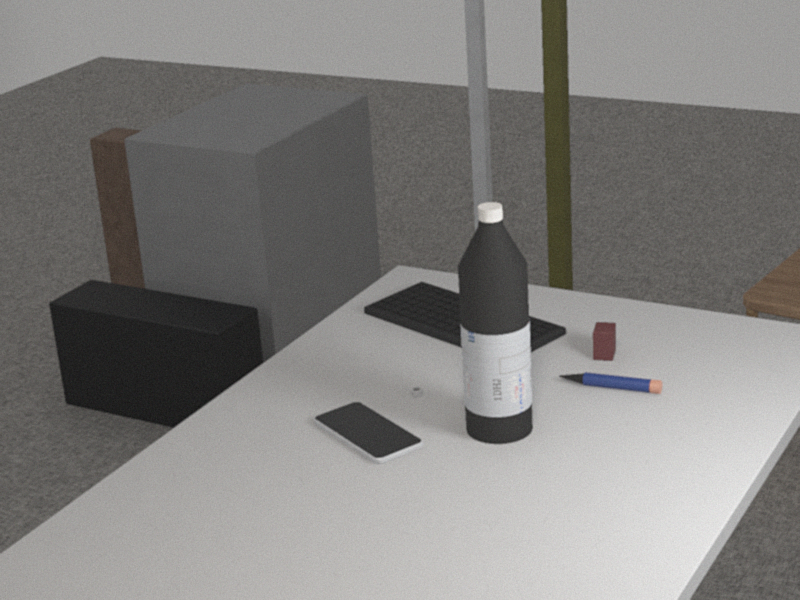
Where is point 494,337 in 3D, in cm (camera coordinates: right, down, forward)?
(11.9, 4.7, 190.1)

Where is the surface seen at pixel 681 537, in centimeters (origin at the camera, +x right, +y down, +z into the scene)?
(32.2, 27.1, 173.0)

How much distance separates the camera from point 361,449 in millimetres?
1955

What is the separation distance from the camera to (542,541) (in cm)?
174.1

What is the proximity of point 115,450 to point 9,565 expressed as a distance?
7.453 feet

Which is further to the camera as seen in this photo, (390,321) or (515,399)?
(390,321)

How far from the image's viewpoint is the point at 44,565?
1762mm

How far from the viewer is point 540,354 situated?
2201 mm

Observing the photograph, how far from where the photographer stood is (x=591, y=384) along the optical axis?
2.087m

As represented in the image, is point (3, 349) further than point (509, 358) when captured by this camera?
Yes

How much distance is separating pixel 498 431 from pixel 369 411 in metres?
0.196

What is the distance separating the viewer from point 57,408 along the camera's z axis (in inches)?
168.13

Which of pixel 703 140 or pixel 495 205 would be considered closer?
pixel 495 205

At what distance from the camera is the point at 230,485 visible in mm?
1906

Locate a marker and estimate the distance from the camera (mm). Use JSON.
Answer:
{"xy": [616, 382], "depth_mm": 2072}

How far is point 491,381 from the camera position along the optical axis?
192.6 centimetres

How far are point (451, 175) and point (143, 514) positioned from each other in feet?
13.767

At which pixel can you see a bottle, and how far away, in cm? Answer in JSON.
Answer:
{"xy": [495, 333], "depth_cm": 189.9}

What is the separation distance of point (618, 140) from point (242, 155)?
8.702 feet
